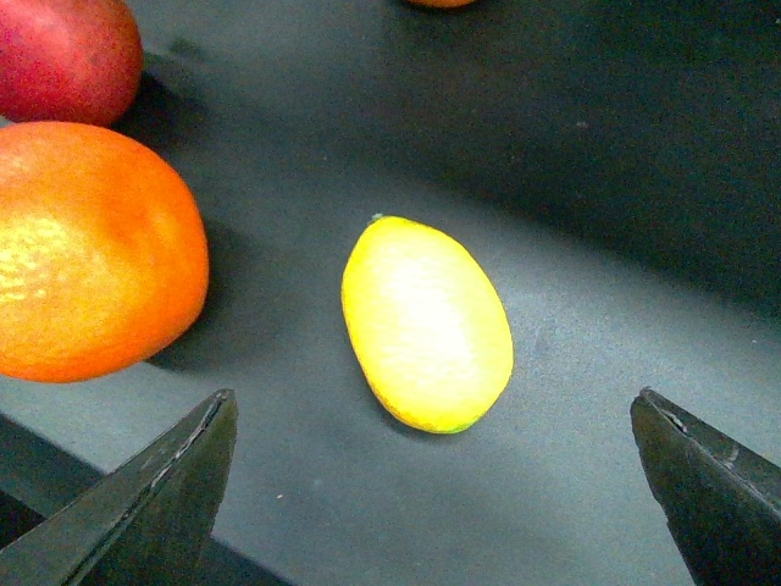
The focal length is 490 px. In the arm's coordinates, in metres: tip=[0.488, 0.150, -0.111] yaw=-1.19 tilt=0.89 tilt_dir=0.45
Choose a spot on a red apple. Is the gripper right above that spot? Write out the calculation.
Red apple: pixel (61, 55)
Where the gripper would land: (427, 445)
Error right in the image ≈ -0.153 m
Error up in the image ≈ 0.152 m
Image right, in the arm's axes = (cos(yaw), sin(yaw)) = (cos(-1.19), sin(-1.19)) = (0.372, -0.928)
Image up, in the arm's axes = (-sin(yaw), cos(yaw)) = (0.928, 0.372)
Move = error right * image right + error up * image up = -0.153 * (0.372, -0.928) + 0.152 * (0.928, 0.372) = (0.084, 0.199) m
New position = tip + move = (0.488, 0.150) + (0.084, 0.199) = (0.572, 0.349) m
Distance to move = sqrt(0.084^2 + 0.199^2) = 0.216 m
Lined up (within 0.02 m)? 0.216 >= 0.02, so no
